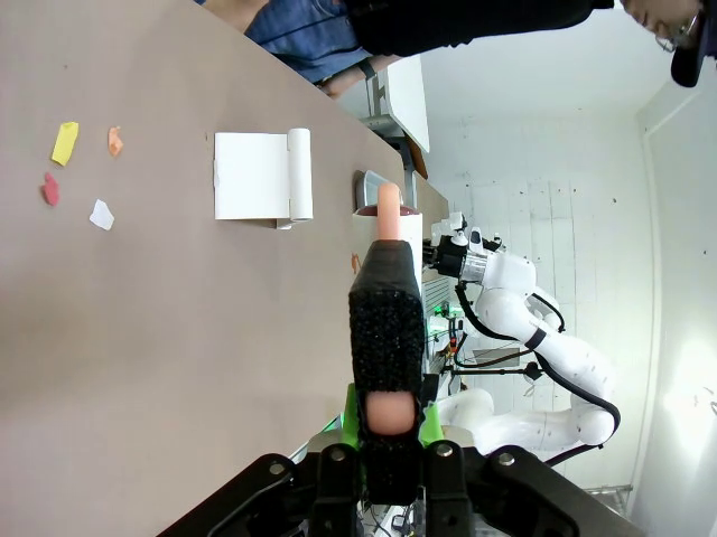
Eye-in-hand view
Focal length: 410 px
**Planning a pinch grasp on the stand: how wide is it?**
112 mm.

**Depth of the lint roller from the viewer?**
91 mm.

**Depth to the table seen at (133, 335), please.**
324 mm.

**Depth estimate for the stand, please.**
448 mm.

